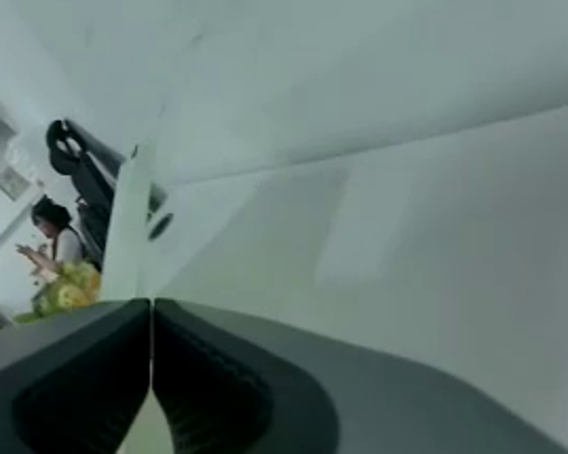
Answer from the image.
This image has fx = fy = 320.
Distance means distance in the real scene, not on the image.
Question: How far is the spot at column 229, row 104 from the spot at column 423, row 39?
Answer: 8.7 in

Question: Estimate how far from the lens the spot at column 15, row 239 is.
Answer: 156.0 in

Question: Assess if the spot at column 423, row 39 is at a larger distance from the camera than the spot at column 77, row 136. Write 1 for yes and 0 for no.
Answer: 0

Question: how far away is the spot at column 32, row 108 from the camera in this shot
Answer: 43.6 in

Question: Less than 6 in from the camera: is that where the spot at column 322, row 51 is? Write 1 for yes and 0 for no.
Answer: 0

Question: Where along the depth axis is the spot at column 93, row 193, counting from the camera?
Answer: 35.0 in

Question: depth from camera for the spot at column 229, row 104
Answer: 13.4 in

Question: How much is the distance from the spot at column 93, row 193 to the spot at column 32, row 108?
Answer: 29.3 in

